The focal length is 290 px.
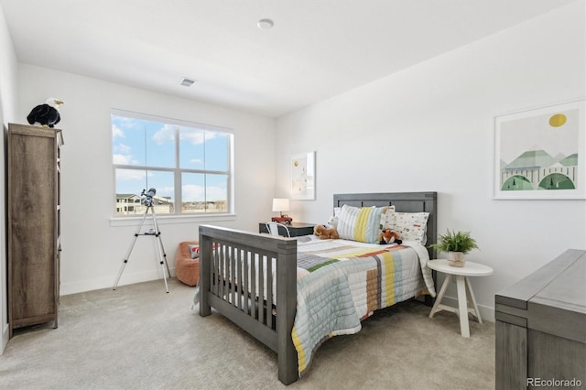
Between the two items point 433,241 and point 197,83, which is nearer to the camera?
point 433,241

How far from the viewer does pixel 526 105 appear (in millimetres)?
2449

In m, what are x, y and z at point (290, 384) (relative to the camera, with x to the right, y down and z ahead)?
(-0.01, 1.10, 1.70)

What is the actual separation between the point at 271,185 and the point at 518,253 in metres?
3.65

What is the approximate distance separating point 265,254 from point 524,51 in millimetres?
2716

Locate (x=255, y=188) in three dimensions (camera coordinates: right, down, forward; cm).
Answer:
(-64, -12, 504)

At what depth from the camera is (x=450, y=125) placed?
293 cm

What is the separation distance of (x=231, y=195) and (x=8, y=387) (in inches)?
133

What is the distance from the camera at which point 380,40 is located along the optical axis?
2.69 metres

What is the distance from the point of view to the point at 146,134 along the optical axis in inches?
159

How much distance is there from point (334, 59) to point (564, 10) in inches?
72.5

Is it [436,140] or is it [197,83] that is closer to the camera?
[436,140]

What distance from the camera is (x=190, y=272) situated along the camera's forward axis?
12.0 feet

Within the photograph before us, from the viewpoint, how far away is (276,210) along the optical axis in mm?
4734

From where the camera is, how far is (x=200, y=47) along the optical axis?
110 inches

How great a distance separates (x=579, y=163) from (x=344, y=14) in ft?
6.87

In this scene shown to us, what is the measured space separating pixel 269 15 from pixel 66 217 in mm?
3133

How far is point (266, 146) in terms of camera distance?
5180mm

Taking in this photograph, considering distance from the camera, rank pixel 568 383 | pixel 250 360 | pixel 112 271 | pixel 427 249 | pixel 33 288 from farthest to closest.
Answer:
pixel 112 271
pixel 427 249
pixel 33 288
pixel 250 360
pixel 568 383

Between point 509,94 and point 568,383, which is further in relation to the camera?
point 509,94

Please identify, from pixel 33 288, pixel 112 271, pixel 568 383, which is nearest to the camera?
pixel 568 383

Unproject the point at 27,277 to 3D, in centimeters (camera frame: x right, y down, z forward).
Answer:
(-214, 67, 235)

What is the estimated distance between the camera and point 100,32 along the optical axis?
8.38ft
